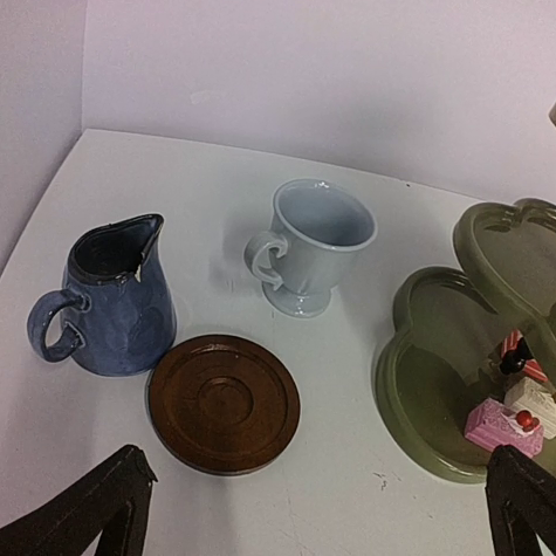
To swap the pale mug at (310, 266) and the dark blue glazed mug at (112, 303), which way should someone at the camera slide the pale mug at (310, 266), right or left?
left

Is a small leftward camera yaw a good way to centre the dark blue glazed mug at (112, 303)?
yes

